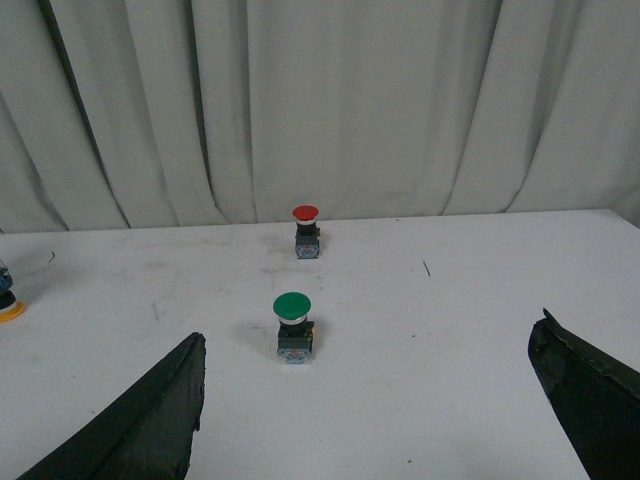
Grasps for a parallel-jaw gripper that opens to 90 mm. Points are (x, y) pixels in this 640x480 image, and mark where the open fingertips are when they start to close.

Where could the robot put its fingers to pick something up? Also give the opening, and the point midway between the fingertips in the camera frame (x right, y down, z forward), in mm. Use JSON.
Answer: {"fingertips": [[287, 230], [325, 228]], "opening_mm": 57, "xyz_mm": [-21, -23, 597]}

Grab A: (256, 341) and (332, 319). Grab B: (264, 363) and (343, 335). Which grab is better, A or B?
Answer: A

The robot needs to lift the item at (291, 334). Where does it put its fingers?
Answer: [[266, 327], [321, 326]]

